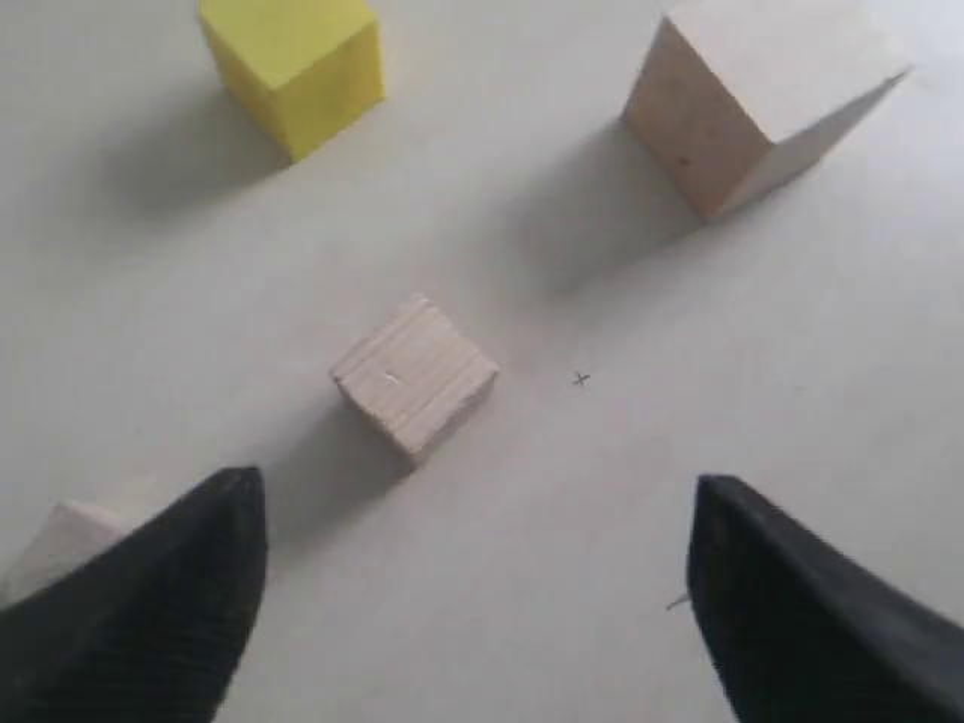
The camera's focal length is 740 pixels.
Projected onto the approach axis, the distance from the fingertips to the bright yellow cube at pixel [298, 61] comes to 0.246 m.
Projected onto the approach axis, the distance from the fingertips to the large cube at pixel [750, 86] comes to 0.226 m.
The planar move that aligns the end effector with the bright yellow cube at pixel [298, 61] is 0.081 m left and 0.067 m up.
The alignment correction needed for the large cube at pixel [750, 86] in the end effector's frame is 0.112 m right and 0.057 m up.
